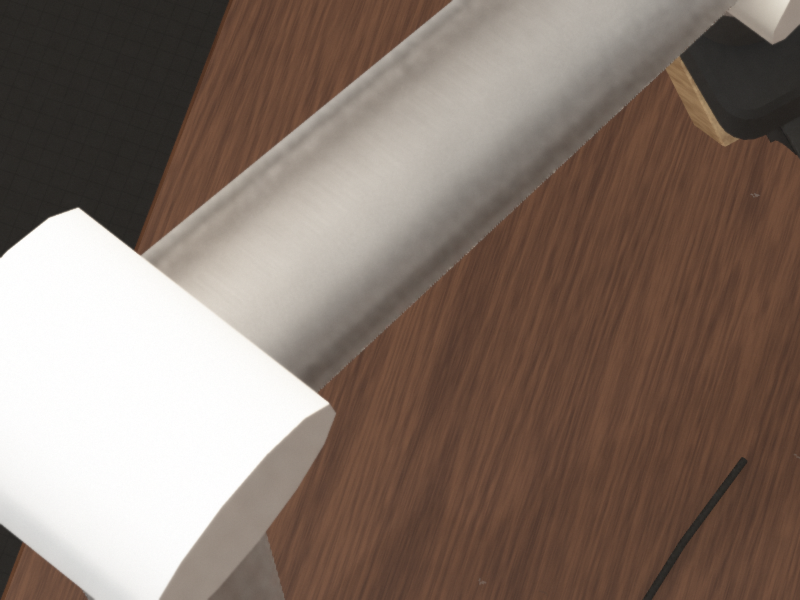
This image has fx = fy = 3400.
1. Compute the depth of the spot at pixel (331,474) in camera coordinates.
1.60 m.
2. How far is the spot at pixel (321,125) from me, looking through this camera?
0.97 m.
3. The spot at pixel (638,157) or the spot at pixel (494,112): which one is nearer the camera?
The spot at pixel (494,112).
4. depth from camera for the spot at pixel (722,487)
1.61 m.
